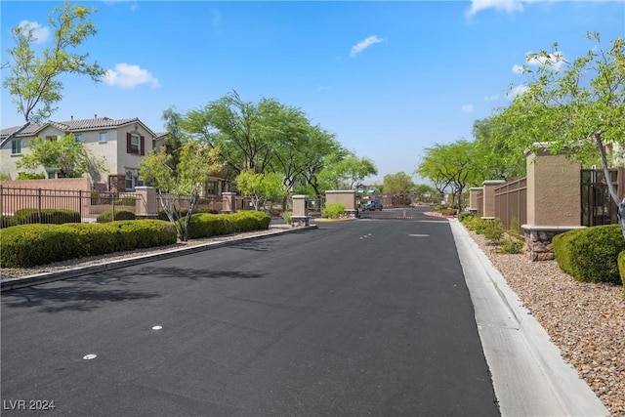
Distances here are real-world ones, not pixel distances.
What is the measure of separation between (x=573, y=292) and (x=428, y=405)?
4812mm

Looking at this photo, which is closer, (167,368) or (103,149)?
(167,368)

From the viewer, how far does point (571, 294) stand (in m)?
6.80

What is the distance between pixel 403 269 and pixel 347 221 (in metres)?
22.1

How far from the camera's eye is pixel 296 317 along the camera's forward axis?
19.6 ft

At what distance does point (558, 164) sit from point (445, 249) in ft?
17.4

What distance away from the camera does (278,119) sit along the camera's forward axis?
130 feet

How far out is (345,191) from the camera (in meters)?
36.9

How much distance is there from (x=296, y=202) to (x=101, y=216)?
34.3 feet

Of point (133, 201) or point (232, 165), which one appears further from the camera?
point (232, 165)

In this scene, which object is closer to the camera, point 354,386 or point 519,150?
point 354,386

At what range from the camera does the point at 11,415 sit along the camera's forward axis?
334 cm

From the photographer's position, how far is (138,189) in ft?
63.2

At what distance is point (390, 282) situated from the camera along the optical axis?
8508mm

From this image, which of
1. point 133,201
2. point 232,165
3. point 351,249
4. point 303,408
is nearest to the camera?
point 303,408

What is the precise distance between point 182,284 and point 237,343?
3.80 m

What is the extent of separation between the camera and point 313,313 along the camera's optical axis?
6.20 m

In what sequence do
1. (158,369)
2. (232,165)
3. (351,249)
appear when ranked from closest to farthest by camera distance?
(158,369)
(351,249)
(232,165)

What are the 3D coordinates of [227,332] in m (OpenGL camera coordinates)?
(-1.09, -1.58, -5.30)

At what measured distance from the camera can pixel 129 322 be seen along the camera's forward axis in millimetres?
5695

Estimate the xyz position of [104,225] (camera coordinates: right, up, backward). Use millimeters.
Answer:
(-6152, -492, -12305)

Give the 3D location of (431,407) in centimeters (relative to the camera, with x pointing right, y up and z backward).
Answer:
(99, -166, -347)

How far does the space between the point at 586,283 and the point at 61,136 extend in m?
39.6
